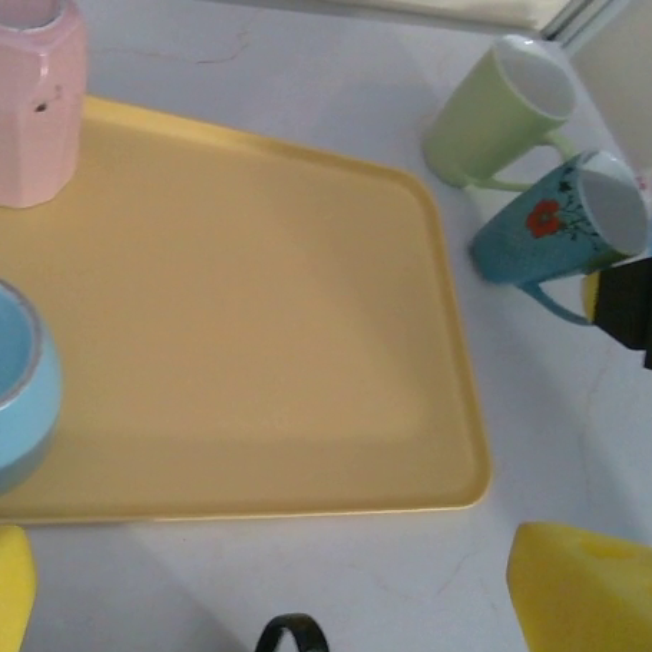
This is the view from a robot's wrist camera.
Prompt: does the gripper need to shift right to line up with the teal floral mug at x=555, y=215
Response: Yes

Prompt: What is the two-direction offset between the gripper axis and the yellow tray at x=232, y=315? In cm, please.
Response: To line the gripper up with the yellow tray at x=232, y=315 in its own frame, it should move 2.2 centimetres to the left and 6.9 centimetres down.

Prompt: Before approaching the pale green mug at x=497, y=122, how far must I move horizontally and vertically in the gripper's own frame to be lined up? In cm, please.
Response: It's 17.8 centimetres to the right and 3.8 centimetres up.

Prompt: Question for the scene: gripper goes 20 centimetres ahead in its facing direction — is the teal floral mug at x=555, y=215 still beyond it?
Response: Yes

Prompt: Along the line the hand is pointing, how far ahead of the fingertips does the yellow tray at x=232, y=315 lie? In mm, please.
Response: Still 264 millimetres.

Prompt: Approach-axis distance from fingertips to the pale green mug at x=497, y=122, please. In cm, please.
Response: 39.6 centimetres from the fingertips.

